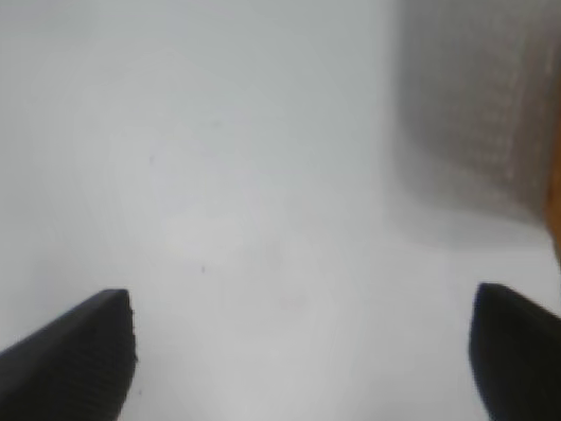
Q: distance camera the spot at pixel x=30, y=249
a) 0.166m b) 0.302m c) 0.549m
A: b
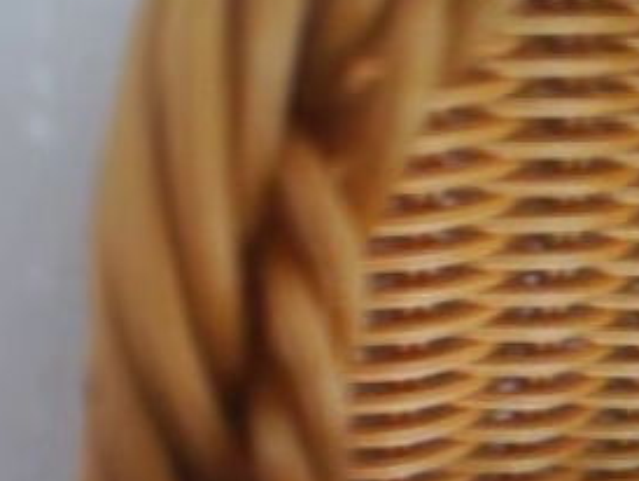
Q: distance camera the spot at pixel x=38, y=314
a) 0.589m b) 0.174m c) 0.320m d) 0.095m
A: b
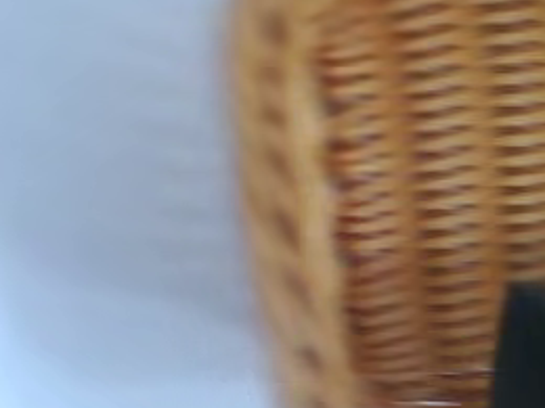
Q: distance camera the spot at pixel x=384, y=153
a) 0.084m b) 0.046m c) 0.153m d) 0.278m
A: d
